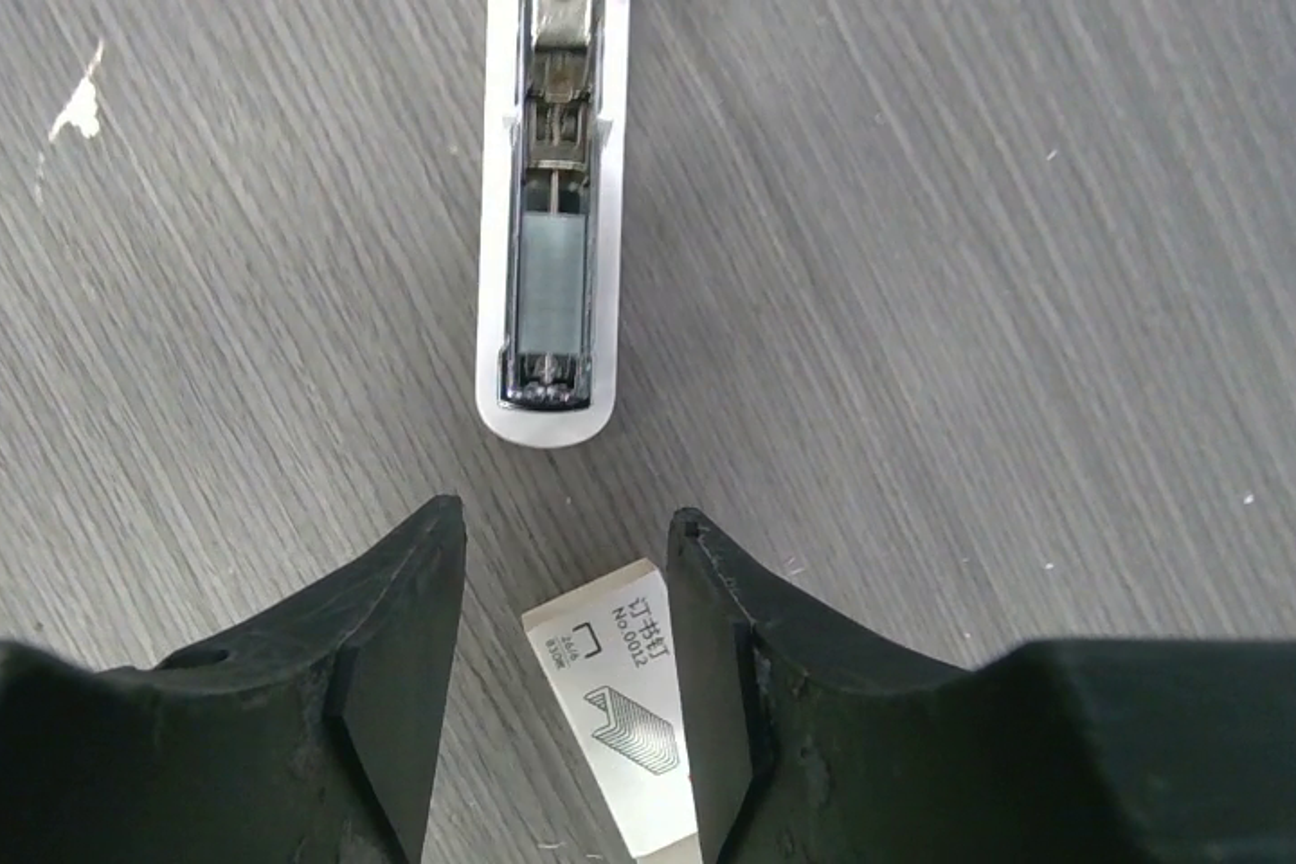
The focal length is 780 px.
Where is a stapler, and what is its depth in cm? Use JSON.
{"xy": [555, 54], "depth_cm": 14.3}
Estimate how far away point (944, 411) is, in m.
0.18
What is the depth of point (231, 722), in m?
0.05
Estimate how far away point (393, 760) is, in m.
0.09
